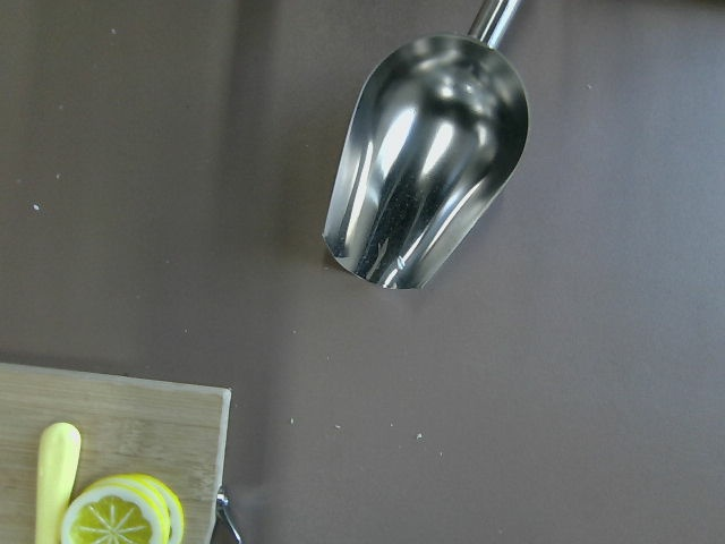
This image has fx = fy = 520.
the spot at (167, 196) range from camera	32.6 centimetres
distance the spot at (306, 507) to the spot at (167, 196)	21.3 centimetres
deeper object, the spot at (563, 36) vs the spot at (441, 42)	the spot at (563, 36)
the spot at (500, 397) z distance from camera	33.2 centimetres
the spot at (513, 179) camera distance	33.2 centimetres
the spot at (356, 447) z distance from camera	33.0 centimetres
straight-line distance the spot at (356, 447) to the spot at (563, 36)	29.1 centimetres
